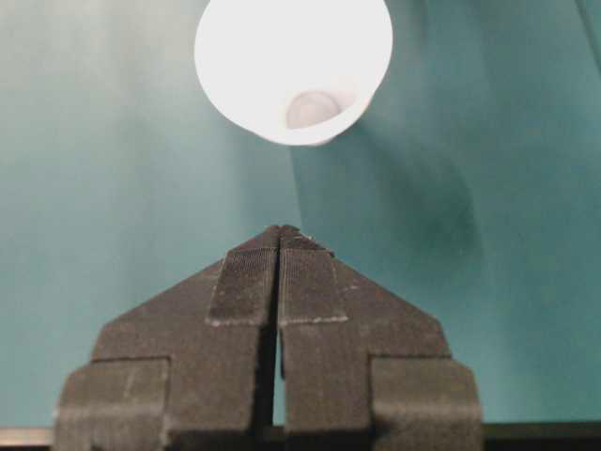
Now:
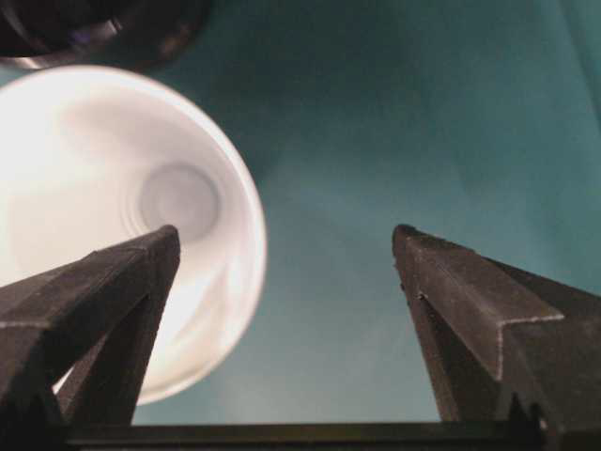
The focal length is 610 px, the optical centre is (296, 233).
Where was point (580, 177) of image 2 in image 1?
[582, 136]
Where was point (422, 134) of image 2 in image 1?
[472, 95]
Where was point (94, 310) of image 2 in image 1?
on the gripper
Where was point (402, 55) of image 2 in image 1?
[464, 46]
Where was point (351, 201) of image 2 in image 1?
[419, 132]
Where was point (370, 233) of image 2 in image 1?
[430, 155]
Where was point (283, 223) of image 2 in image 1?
[368, 141]
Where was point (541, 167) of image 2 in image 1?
[554, 126]
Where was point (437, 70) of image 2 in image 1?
[486, 57]
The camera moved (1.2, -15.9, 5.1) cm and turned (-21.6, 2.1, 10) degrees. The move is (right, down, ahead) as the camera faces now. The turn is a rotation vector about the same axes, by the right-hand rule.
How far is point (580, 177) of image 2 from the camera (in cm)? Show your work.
In image 1: (582, 136)
Lens distortion: small
With the camera's turn undone = (582, 136) rotated by (21.6, -2.1, -10) degrees = (553, -181)
Shift in y = -181 - 177 = -358 px
Pixels from centre = -181 - 233 = -414 px
Depth = (focal length × move down - pixels from centre × move ahead) / shift = (610 × (-15.9) - (-414) × 5.1) / (-358) = (-9699 - (-2111.4)) / (-358) = -7587.6 / (-358) = 21.2 cm
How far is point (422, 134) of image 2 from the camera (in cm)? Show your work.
In image 1: (472, 95)
Lens distortion: small
With the camera's turn undone = (472, 95) rotated by (21.6, -2.1, -10) degrees = (425, -214)
Shift in y = -214 - 134 = -348 px
Pixels from centre = -214 - 233 = -447 px
Depth = (focal length × move down - pixels from centre × move ahead) / shift = (610 × (-15.9) - (-447) × 5.1) / (-348) = (-9699 - (-2279.7)) / (-348) = -7419.3 / (-348) = 21.3 cm
